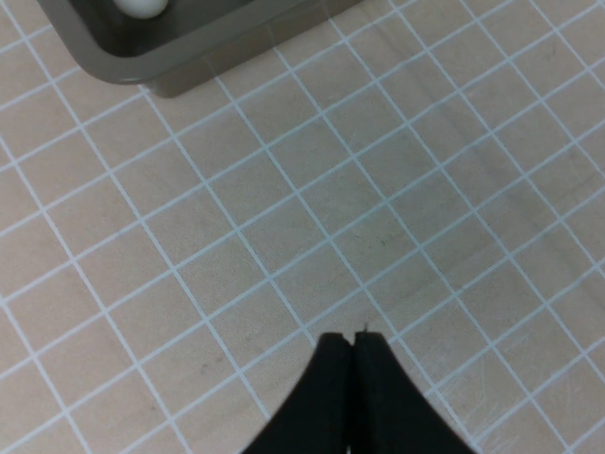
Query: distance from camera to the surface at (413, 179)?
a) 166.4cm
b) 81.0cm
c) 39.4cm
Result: c
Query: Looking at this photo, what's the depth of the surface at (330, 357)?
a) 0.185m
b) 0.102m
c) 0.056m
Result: b
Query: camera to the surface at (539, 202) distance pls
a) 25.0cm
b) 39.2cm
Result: b
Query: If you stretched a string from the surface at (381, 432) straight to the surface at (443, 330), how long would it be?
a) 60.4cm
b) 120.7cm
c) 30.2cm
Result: c
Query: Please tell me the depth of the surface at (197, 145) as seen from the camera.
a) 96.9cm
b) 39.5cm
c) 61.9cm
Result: b
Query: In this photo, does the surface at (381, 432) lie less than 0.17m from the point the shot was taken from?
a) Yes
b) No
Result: a
